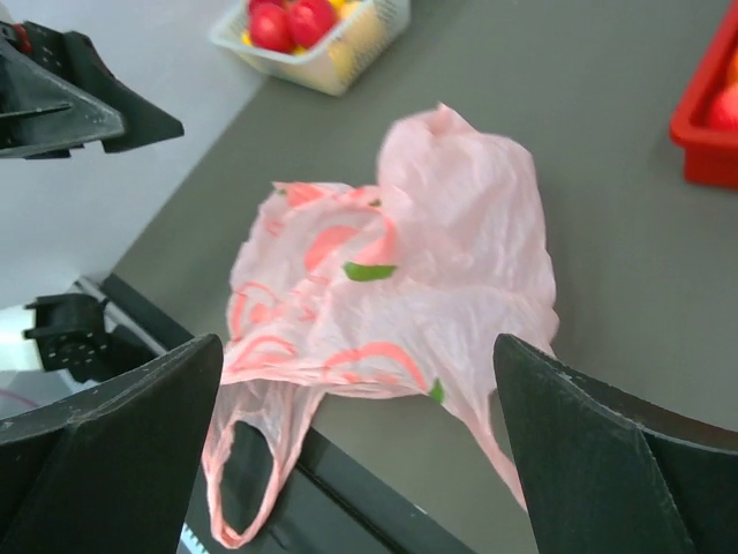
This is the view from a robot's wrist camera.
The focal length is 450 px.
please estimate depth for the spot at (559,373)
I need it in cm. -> Roughly 11 cm from the viewpoint.
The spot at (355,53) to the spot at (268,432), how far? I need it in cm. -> Roughly 58 cm in a straight line.
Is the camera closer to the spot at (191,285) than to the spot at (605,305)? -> No
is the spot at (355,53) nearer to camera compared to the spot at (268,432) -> No
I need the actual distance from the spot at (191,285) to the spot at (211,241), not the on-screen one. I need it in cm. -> Roughly 8 cm in a straight line.
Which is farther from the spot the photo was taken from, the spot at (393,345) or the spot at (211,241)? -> The spot at (211,241), by depth.
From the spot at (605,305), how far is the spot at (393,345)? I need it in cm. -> Approximately 22 cm.
